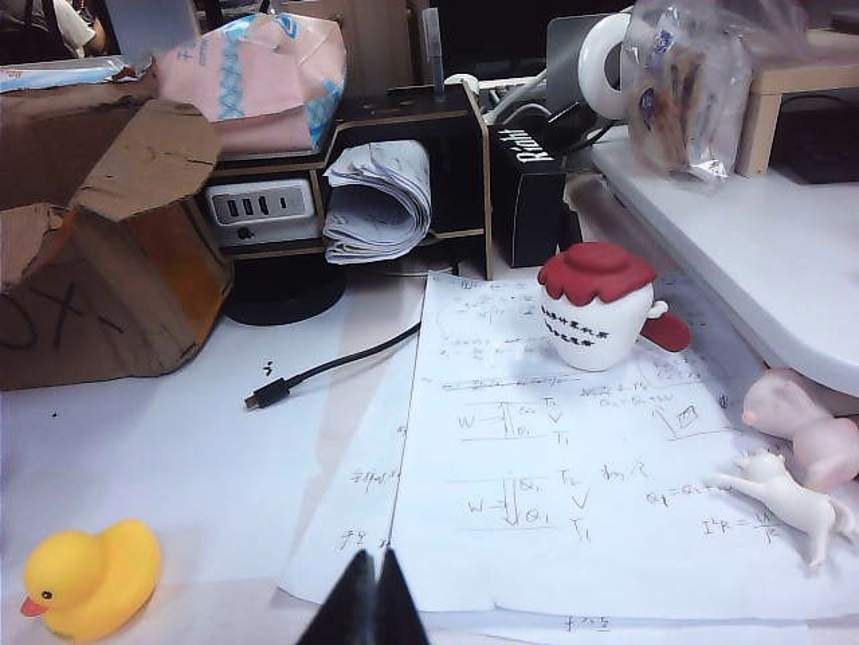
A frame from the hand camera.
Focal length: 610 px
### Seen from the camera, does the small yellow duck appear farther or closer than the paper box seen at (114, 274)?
closer

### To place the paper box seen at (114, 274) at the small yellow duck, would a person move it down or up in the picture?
down

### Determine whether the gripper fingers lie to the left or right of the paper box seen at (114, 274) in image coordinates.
right

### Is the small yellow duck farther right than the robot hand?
no

